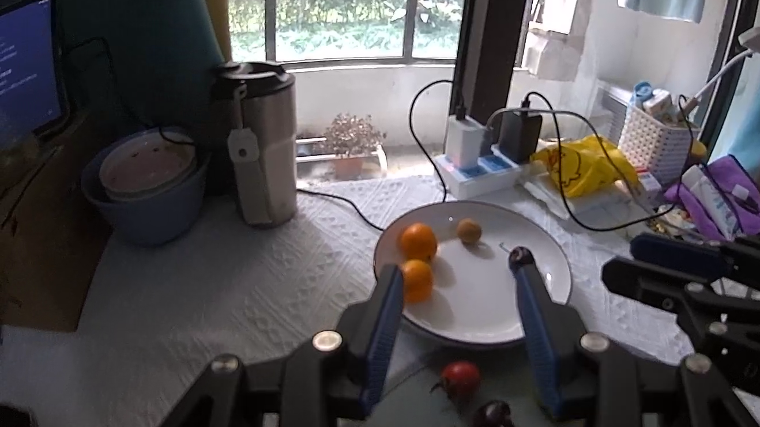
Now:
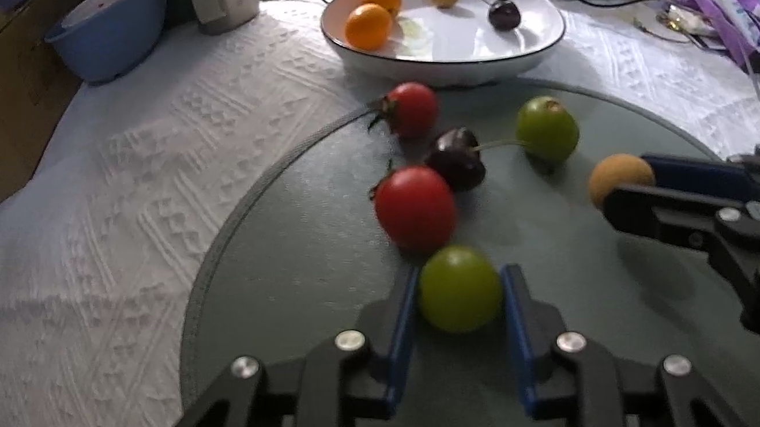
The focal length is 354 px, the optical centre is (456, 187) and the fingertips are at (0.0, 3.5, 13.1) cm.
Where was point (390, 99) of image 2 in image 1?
[449, 379]
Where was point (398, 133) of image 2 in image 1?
[454, 400]
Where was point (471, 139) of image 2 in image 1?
[506, 409]
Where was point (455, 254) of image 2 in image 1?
out of view
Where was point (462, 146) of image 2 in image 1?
[500, 414]
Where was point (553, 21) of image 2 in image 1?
[562, 275]
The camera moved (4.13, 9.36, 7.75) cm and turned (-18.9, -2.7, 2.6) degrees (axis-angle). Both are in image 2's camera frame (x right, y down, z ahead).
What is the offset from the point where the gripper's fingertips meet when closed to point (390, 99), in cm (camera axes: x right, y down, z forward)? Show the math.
Same point in image 1: (449, 379)
Lens distortion: too large to triangulate
Depth by eye: about 16.2 cm
Right of the camera: about -3.1 cm
Down from the camera: about -4.2 cm
From the fingertips = (right, down, depth) - fingertips = (-3.1, -4.2, 16.2) - (0.0, 3.5, 13.1) = (-3.1, -7.7, 3.1) cm
Between the fingers? no
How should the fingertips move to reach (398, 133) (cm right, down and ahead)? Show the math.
Same point in image 1: (454, 400)
Lens distortion: too large to triangulate
Depth by eye: about 17.0 cm
Right of the camera = (x - centre x) * depth / focal length = (398 - 456) * 17.0 / 354 = -2.8 cm
Down from the camera = (y - centre y) * depth / focal length = (133 - 187) * 17.0 / 354 = -2.6 cm
From the fingertips = (right, down, depth) - fingertips = (-2.8, -2.6, 17.0) - (0.0, 3.5, 13.1) = (-2.8, -6.1, 3.9) cm
Between the fingers? no
